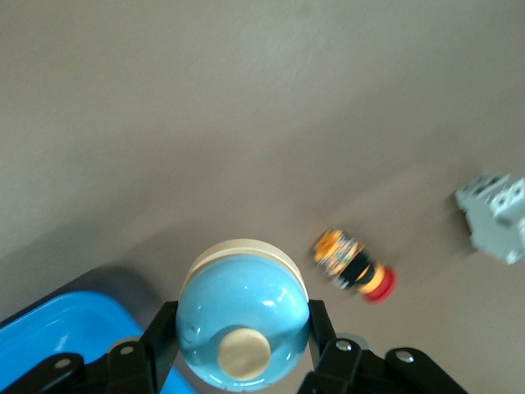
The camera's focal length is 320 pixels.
Imagine the robot picked up the red pushbutton seen at (354, 265) and placed it at the blue bell seen at (241, 327). Would it have moved the object closer to the camera or farther from the camera?
Answer: closer
The blue bell seen at (241, 327) is the target. Which way does the red pushbutton seen at (354, 265) have to move in the image to reach it, right or left?
Answer: left
